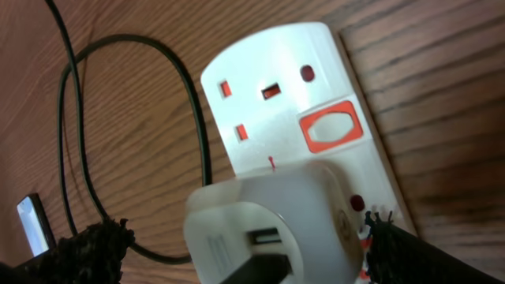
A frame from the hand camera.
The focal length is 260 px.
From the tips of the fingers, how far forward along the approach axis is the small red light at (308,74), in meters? 0.032 m
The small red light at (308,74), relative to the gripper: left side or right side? right
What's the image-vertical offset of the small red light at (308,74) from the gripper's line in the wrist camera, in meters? up: 0.053 m
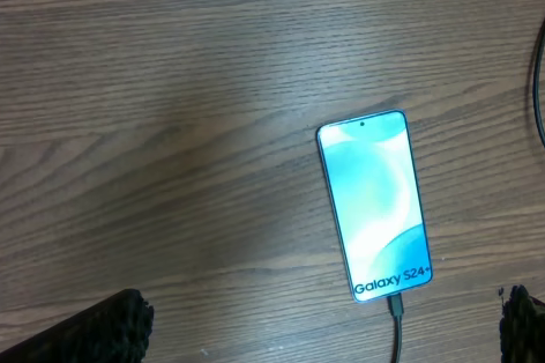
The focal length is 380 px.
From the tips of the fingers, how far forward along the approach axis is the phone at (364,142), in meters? 0.217 m
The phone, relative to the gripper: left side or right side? right
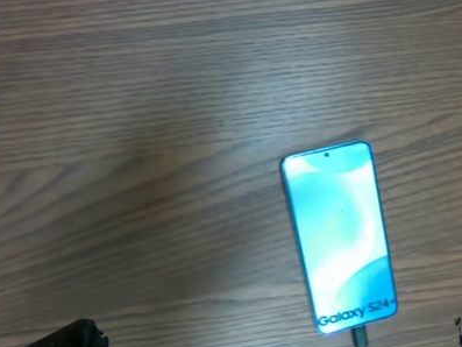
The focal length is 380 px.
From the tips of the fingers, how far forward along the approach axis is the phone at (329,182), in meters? 0.214 m
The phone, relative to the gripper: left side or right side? right
